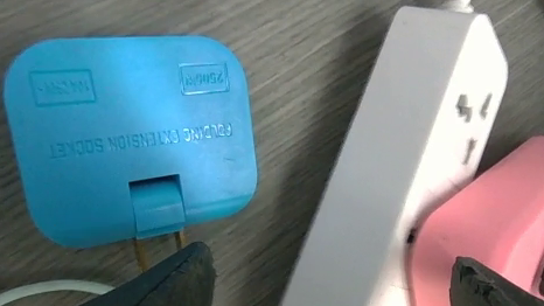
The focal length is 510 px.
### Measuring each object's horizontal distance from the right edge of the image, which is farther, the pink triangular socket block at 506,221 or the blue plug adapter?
the blue plug adapter

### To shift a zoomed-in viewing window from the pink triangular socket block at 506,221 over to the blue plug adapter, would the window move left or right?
left

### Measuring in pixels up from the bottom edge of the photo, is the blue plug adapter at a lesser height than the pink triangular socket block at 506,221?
no

